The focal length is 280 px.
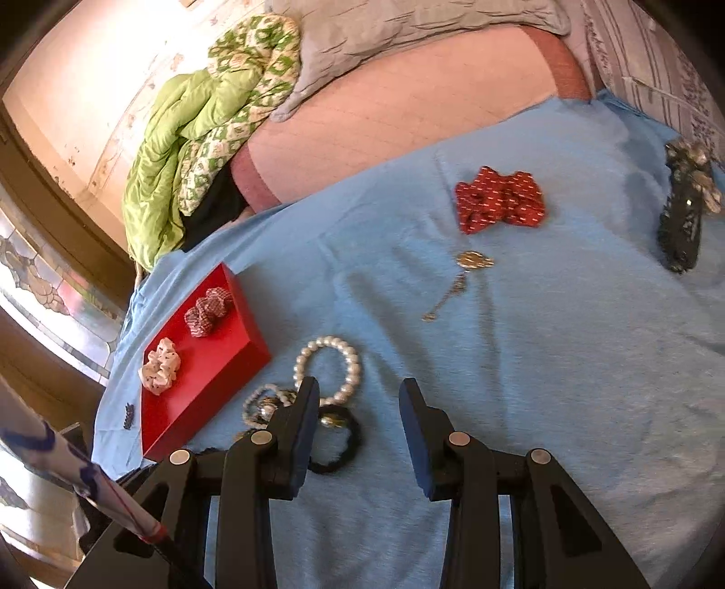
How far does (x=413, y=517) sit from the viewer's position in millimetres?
134

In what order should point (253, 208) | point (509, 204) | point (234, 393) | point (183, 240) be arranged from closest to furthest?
point (509, 204) < point (234, 393) < point (253, 208) < point (183, 240)

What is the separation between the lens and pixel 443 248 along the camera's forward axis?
0.820 ft

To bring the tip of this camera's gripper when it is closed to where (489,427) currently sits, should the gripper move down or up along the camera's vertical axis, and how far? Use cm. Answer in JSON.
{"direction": "down", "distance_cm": 3.4}

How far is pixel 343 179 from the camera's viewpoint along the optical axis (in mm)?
476

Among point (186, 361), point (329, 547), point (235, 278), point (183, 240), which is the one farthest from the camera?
point (183, 240)

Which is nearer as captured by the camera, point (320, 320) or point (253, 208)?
point (320, 320)

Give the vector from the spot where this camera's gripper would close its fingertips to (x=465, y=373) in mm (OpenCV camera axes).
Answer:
(72, 5, 48)

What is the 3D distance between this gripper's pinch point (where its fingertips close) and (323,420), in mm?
91

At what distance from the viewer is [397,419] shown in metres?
0.181

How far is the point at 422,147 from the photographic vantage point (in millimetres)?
433

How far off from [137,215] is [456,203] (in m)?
0.828

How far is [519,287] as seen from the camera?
0.618 ft

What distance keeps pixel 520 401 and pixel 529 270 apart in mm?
106

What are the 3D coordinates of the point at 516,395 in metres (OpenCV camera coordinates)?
(0.100, 0.052, 0.149)

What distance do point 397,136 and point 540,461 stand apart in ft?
1.684

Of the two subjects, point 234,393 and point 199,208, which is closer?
point 234,393

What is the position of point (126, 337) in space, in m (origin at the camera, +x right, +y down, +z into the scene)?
(-0.647, 0.069, 0.578)

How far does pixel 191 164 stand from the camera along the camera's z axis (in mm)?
542

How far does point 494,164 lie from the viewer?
286 millimetres

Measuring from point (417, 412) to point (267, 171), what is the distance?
56.5 cm

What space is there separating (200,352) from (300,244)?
0.217m

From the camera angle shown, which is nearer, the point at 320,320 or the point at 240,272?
the point at 320,320

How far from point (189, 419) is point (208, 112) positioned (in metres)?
0.597

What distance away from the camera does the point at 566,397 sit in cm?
12.9

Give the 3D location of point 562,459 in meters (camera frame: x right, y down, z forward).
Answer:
(0.117, 0.084, 0.110)

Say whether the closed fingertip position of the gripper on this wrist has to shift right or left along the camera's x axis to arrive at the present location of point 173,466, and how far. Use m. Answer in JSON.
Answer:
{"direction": "left", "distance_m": 0.055}
